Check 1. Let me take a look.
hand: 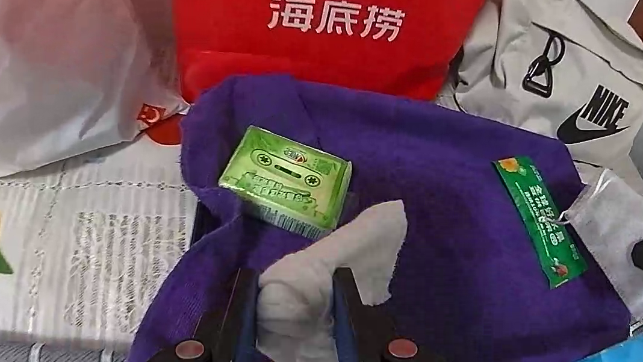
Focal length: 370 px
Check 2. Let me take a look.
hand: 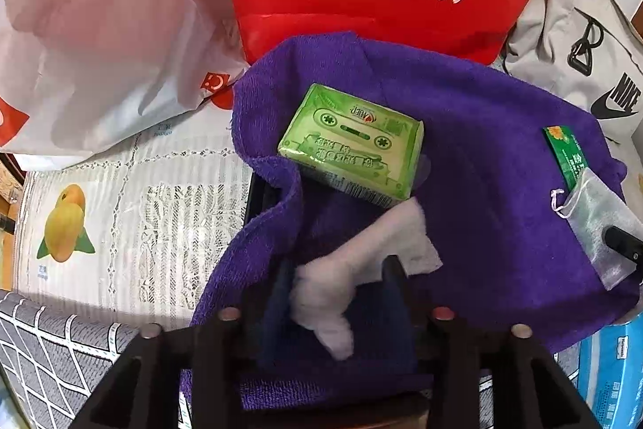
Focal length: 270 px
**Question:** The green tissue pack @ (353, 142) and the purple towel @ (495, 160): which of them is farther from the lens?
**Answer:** purple towel

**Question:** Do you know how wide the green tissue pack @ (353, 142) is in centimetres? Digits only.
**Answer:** 7.6

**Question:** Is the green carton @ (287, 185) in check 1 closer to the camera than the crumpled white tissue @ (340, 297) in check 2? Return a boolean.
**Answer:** false

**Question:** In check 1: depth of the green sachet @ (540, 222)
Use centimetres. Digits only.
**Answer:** 26.9

